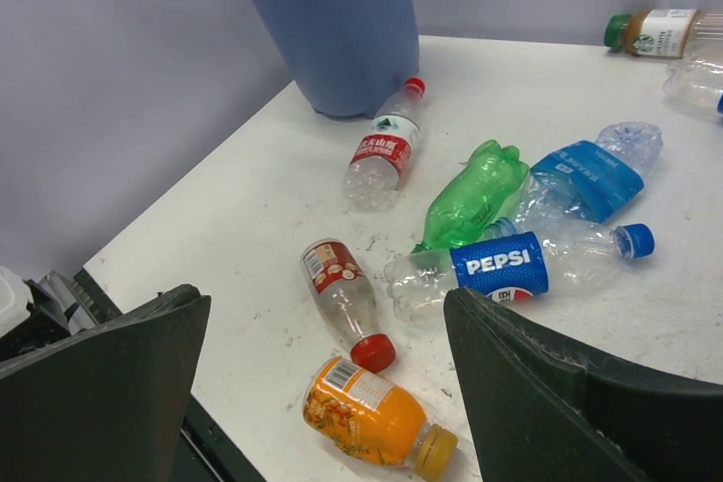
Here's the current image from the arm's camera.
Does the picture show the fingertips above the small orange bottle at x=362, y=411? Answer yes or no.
Yes.
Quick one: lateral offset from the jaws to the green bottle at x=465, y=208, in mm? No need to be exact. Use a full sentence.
The sideways correction needed to align the end effector with the green bottle at x=465, y=208 is 137 mm to the right.
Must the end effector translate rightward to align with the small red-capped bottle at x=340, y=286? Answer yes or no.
Yes
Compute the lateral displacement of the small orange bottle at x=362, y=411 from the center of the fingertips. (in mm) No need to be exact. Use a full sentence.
Relative to the jaws, the side-to-side position of the small orange bottle at x=362, y=411 is 25 mm to the right.
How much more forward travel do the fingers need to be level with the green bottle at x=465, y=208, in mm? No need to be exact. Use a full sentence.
Moving straight along its axis, the tool tip reaches the level of the green bottle at x=465, y=208 after 227 mm.
